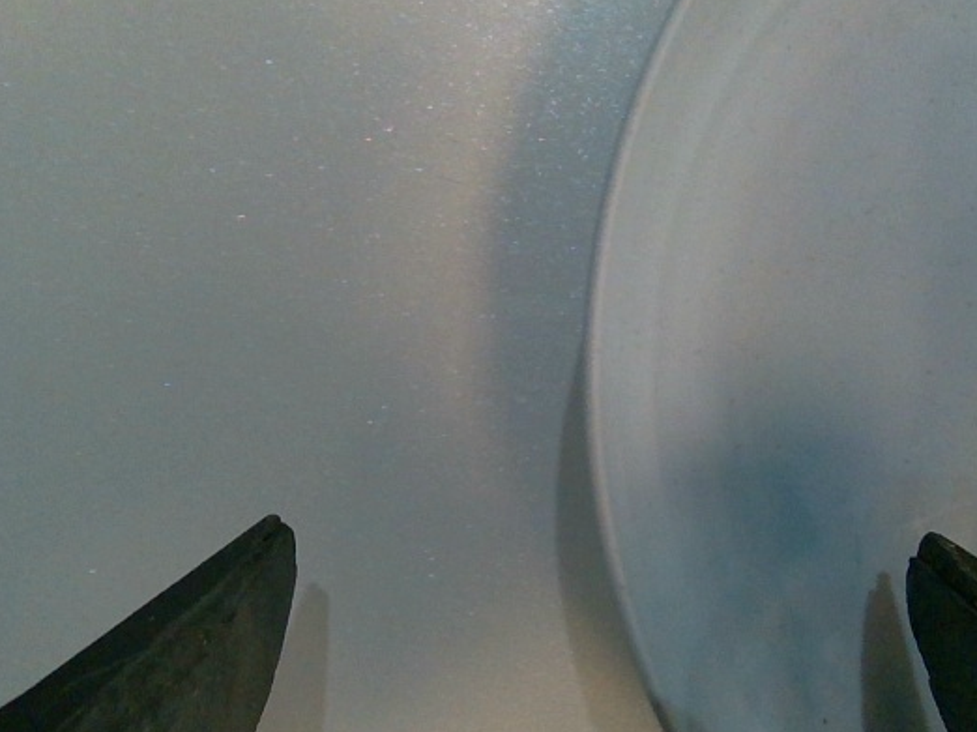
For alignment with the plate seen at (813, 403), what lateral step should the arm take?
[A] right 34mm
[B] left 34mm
A
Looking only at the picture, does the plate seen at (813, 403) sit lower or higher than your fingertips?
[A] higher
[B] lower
A
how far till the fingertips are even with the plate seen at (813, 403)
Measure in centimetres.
1.9cm
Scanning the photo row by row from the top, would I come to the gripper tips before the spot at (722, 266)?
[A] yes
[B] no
B
